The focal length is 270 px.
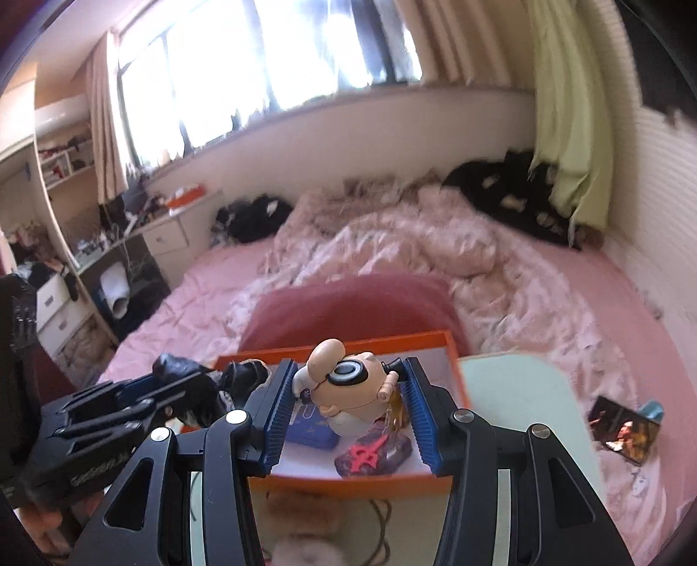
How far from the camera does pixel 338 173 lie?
1.048 meters

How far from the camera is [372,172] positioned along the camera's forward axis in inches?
39.95

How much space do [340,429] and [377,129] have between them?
42.67 inches

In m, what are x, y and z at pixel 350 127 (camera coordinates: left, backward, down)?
(-0.001, -0.927, -0.670)

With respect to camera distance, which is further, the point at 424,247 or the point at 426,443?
the point at 424,247

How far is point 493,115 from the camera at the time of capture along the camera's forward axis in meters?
0.750

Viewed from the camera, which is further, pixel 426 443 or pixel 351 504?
pixel 351 504

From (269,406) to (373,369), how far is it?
0.150 ft

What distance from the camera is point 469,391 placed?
0.764 ft

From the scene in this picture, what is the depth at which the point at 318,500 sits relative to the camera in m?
0.165

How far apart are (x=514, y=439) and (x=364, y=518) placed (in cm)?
16.6

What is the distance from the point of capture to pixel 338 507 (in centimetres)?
16.3

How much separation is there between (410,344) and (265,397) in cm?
16.6

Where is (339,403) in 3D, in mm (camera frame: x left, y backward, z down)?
(5, -101, 46)

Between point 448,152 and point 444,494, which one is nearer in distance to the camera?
point 444,494

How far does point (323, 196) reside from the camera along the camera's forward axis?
109.8 centimetres

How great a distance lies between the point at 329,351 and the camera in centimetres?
10.9

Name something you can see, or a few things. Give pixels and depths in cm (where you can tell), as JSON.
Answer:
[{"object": "cloth", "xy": [172, 364]}, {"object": "phone", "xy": [623, 431]}, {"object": "green table", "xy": [514, 401], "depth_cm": 20.5}, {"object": "fluffy beige plush", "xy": [301, 514]}, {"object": "blue tin", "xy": [312, 431]}, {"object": "red emblem", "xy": [375, 451]}]
